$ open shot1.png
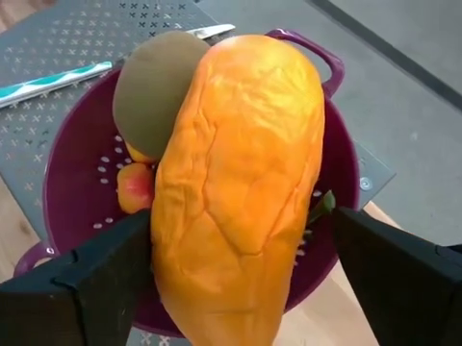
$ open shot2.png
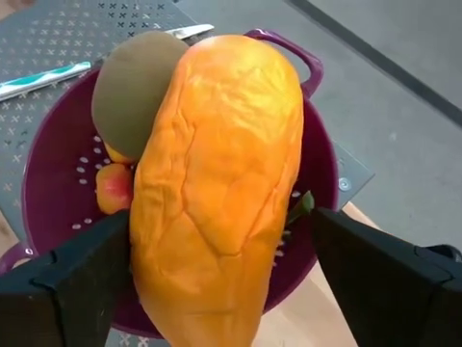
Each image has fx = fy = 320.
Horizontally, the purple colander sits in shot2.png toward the left.
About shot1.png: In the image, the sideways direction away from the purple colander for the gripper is right.
